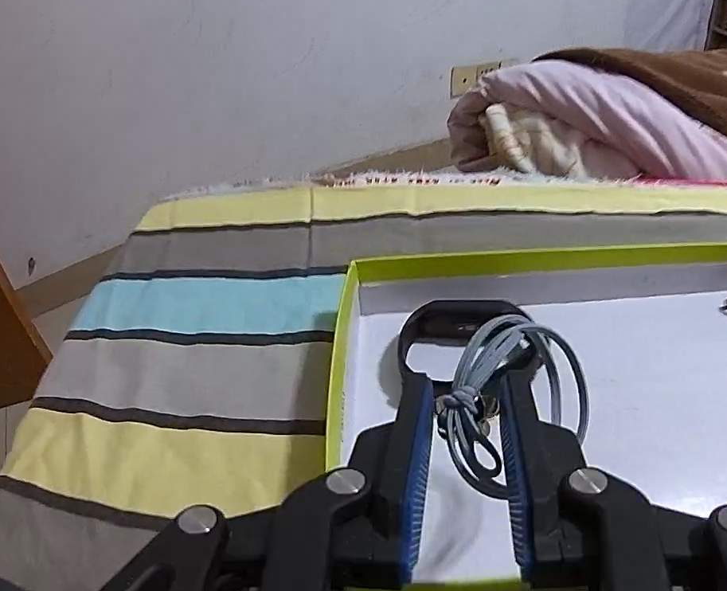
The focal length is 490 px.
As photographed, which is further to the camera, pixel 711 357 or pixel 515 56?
pixel 515 56

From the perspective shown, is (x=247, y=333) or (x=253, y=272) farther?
(x=253, y=272)

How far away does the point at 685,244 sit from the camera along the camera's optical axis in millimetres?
220

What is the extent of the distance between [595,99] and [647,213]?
278 mm

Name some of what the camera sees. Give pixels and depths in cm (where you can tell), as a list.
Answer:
- lime-green tray (340, 350): 19.6 cm
- grey-blue cord necklace (551, 374)
- black band (447, 320)

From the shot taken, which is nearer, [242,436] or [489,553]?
[489,553]

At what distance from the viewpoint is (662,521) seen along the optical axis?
6.5 cm

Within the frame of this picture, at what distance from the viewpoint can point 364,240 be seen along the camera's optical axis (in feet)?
0.981

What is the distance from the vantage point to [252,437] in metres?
0.201

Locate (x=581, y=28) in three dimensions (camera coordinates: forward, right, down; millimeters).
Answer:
(1351, 703, -905)

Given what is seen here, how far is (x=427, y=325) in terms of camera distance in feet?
0.730

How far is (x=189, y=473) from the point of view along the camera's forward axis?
18.8cm

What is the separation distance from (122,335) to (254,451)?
0.370 feet

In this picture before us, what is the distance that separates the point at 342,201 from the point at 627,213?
19.8 centimetres

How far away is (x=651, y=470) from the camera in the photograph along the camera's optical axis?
163 millimetres

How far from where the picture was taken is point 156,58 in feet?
3.056

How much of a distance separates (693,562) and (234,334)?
225 millimetres

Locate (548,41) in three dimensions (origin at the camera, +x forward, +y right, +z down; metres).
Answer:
(1.333, 0.564, -0.814)
